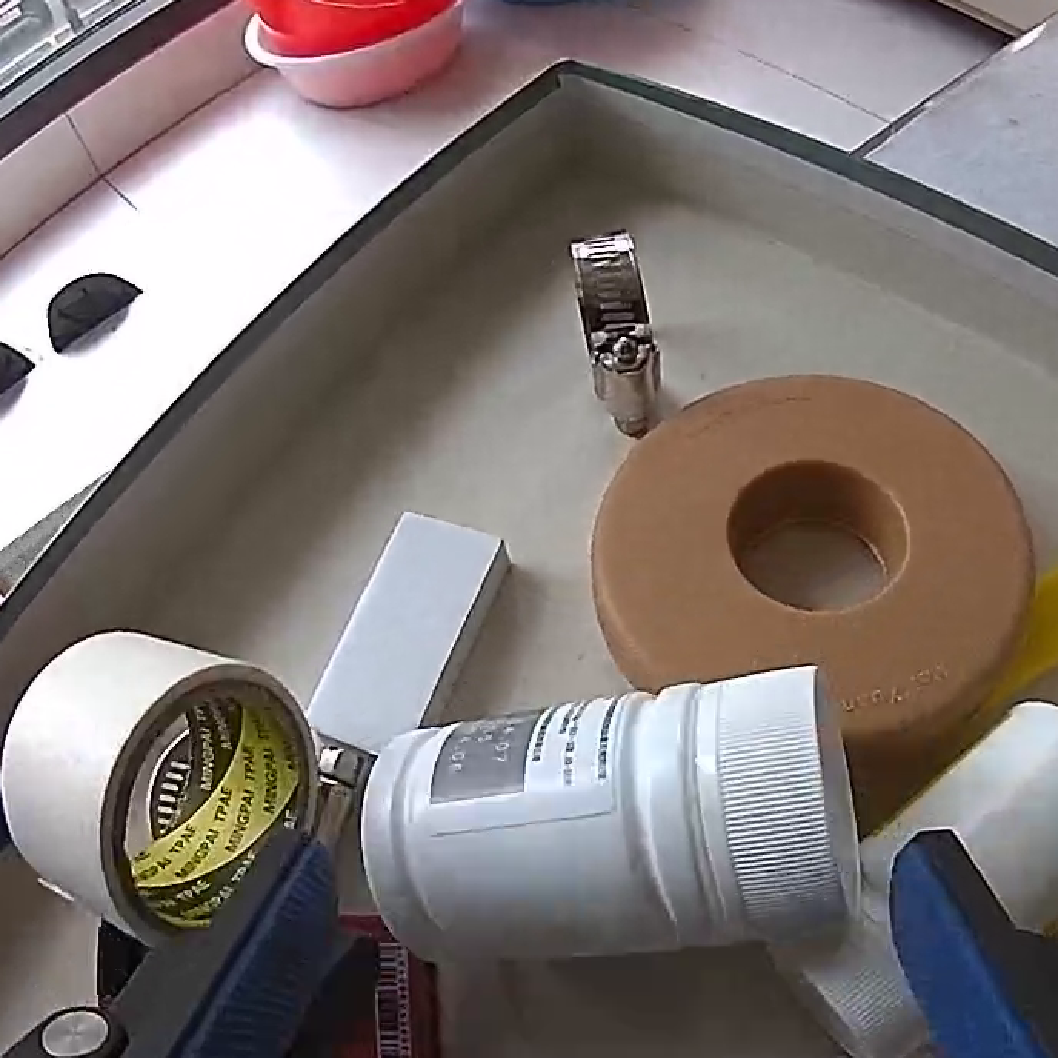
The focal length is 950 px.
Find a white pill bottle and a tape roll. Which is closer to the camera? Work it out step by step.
White pill bottle: pixel (683, 817), depth ≈ 12.2 cm
Tape roll: pixel (197, 754), depth ≈ 15.2 cm
Depths: 12.2 < 15.2
Closer to the camera: white pill bottle
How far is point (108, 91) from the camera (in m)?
1.075
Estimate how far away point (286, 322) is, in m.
0.198
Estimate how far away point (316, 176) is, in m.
1.088
